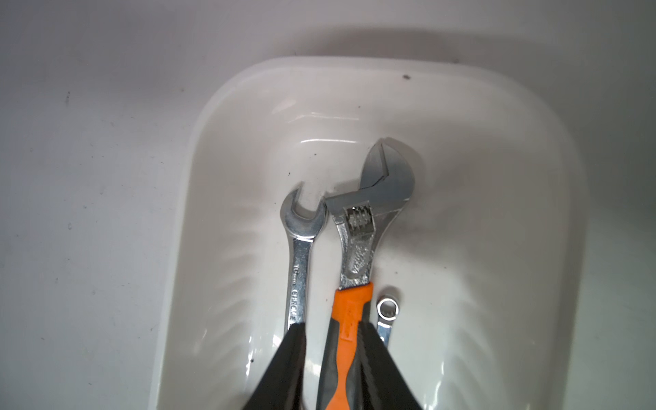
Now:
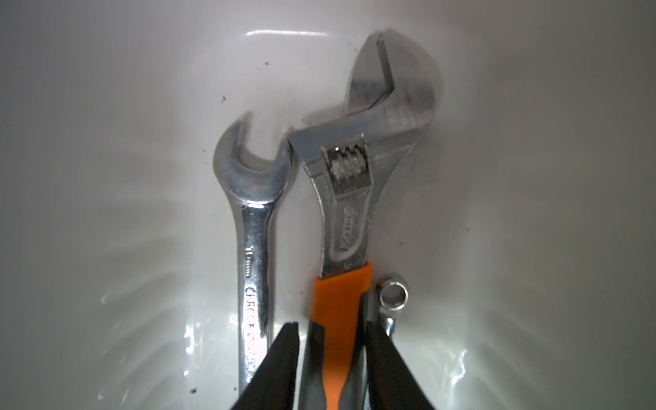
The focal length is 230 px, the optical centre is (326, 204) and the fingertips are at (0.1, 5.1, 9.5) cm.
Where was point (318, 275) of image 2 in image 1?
[337, 287]
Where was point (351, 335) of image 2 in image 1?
[356, 330]
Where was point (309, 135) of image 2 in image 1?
[336, 199]
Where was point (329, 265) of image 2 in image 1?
[345, 281]
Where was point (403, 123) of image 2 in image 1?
[393, 195]
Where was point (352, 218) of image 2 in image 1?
[361, 252]
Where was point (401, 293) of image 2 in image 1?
[393, 307]
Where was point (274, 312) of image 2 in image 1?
[308, 310]
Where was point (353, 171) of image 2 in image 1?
[362, 222]
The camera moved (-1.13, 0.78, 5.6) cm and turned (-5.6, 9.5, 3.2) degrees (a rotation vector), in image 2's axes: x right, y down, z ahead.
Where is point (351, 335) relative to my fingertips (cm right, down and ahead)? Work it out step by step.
Same point in image 1: (356, 330)
Lens distortion: small, but non-square pixels can throw off triangulation
Estimated depth ≈ 9.5 cm
Right of the camera ≈ 1.0 cm
Down from the camera ≈ 5.1 cm
Offset = (right, down, depth) − fingertips = (1.0, 5.1, 9.5) − (0.1, 5.1, 9.5) = (0.9, 0.0, 0.0) cm
Would the fingertips close on that exact spot? yes
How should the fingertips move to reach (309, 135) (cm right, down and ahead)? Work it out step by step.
Same point in image 1: (336, 199)
Lens distortion: small, but non-square pixels can throw off triangulation
Estimated depth ≈ 8.6 cm
Right of the camera ≈ -0.6 cm
Down from the camera ≈ -2.4 cm
Offset = (right, down, depth) − fingertips = (-0.6, -2.4, 8.6) − (0.1, 5.1, 9.5) = (-0.7, -7.5, -0.9) cm
Would the fingertips close on that exact spot? no
